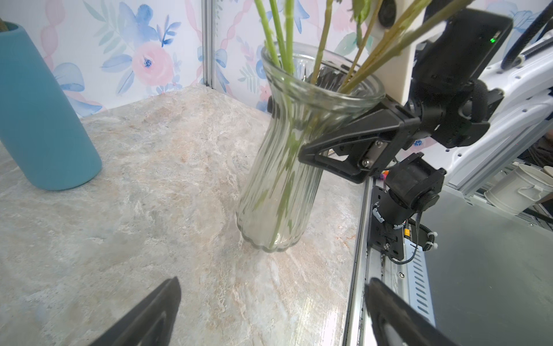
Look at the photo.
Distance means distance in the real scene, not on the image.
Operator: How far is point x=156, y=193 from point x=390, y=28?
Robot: 16.2 inches
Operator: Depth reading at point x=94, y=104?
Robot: 20.7 inches
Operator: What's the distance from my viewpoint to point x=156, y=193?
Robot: 14.8 inches
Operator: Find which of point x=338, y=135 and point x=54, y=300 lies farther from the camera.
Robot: Point x=54, y=300
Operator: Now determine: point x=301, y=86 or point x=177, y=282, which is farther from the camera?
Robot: Point x=301, y=86
